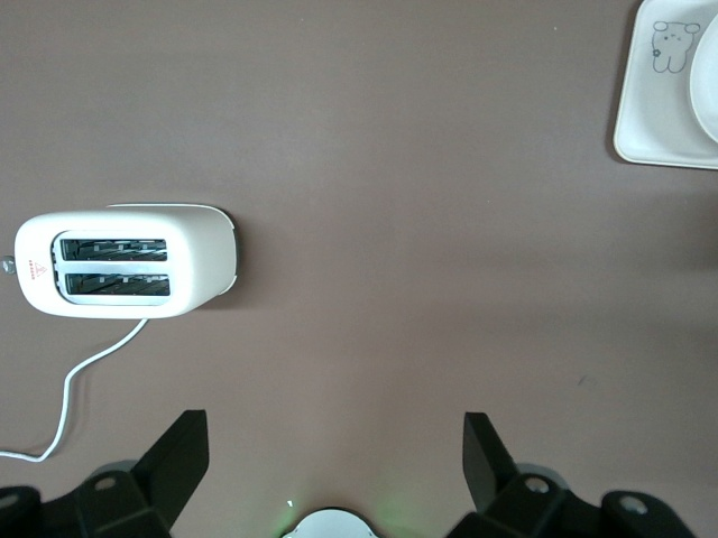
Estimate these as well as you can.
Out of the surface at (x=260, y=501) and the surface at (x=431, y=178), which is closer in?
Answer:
Closer: the surface at (x=431, y=178)
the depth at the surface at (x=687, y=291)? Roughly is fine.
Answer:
Roughly 0.64 m.
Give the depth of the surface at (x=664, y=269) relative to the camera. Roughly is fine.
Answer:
I'd estimate 0.64 m.
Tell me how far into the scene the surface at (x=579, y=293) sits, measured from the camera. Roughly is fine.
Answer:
Maybe 0.65 m.
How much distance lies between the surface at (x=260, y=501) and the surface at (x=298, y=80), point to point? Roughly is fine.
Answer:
Roughly 0.68 m.
